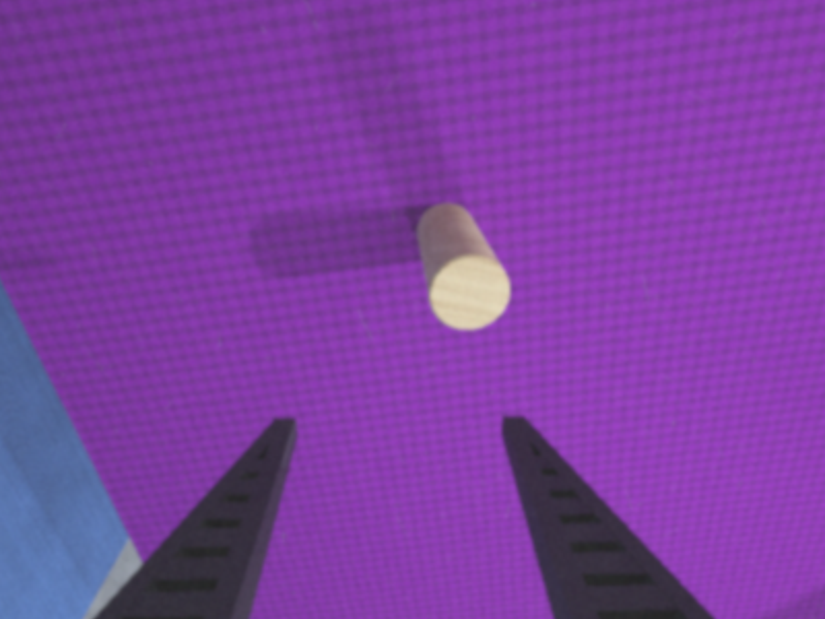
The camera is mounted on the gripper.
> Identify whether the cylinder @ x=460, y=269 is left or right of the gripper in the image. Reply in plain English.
For the cylinder @ x=460, y=269, it's right.
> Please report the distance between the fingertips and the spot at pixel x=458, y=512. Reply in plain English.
approx 10.3 inches
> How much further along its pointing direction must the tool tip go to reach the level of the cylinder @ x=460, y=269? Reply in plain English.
Roughly 3.1 inches.
